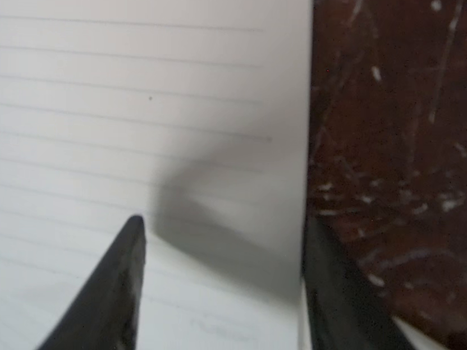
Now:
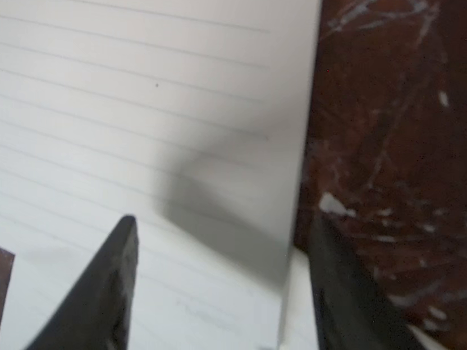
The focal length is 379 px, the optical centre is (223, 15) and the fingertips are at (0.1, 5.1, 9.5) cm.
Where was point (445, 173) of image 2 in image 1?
[379, 145]
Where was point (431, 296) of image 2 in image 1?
[371, 264]
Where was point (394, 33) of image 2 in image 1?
[329, 12]
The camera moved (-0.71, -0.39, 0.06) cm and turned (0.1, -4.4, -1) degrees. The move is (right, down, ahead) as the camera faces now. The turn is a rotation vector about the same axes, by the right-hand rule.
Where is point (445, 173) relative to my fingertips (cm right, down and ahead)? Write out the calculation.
Same point in image 1: (379, 145)
Lens distortion: small
Corrected for the turn = (379, 145) rotated by (-0.1, 4.4, 1) degrees = (412, 153)
Shift in x = 412 − 445 = -33 px
Pixels from centre = 412 − 223 = 189 px
Depth = (focal length × move right − pixels from centre × move ahead) / shift = (379 × (-0.71) − 189 × 0.06) / (-33) = (-269.09 − 11.34) / (-33) = -280.43 / (-33) = 8.5 cm
Right of the camera ≈ 5.0 cm
Down from the camera ≈ 3.3 cm
Offset = (right, down, depth) − fingertips = (5.0, 3.3, 8.5) − (0.1, 5.1, 9.5) = (4.9, -1.8, -1.0) cm
Between the fingers? no
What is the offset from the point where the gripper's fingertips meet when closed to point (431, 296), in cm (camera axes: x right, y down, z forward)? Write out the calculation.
Same point in image 1: (371, 264)
Lens distortion: small
Corrected for the turn = (371, 264) rotated by (-0.1, 4.4, 1) degrees = (401, 276)
Shift in x = 401 − 431 = -30 px
Pixels from centre = 401 − 223 = 178 px
Depth = (focal length × move right − pixels from centre × move ahead) / shift = (379 × (-0.71) − 178 × 0.06) / (-30) = (-269.09 − 10.68) / (-30) = -279.77 / (-30) = 9.3 cm
Right of the camera ≈ 5.2 cm
Down from the camera ≈ 6.5 cm
Offset = (right, down, depth) − fingertips = (5.2, 6.5, 9.3) − (0.1, 5.1, 9.5) = (5.1, 1.4, -0.2) cm
Between the fingers? no
